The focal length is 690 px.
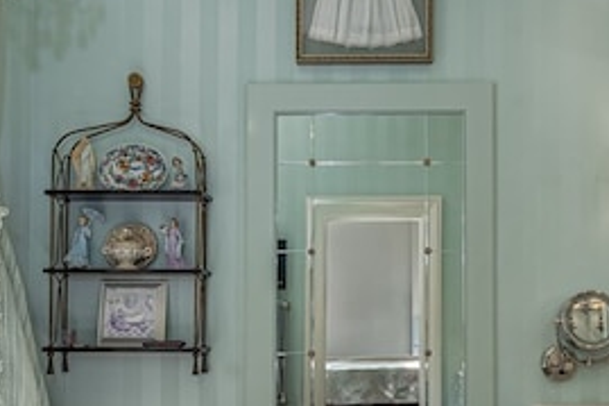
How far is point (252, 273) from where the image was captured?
2.83 m

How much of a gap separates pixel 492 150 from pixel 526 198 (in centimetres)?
24

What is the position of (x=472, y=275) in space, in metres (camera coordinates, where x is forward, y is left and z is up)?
(2.74, -0.68, -0.30)

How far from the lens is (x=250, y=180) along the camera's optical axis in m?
2.87

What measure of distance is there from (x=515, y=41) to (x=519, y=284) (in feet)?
3.23

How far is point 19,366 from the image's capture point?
2546 millimetres

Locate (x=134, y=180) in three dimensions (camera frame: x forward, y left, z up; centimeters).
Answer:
(288, 67, 7)

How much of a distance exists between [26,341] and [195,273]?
66cm

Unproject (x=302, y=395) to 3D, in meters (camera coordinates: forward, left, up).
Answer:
(2.76, 0.01, -0.79)

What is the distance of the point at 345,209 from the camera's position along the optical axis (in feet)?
9.32

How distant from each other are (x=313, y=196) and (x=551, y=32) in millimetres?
1169

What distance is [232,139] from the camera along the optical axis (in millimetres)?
2934

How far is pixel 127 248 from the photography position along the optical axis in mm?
2809

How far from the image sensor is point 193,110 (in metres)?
2.97

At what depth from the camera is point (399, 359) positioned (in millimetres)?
2745

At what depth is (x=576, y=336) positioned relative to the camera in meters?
2.64

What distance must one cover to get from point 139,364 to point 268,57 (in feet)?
4.45

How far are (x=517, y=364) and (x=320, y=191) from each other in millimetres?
1063
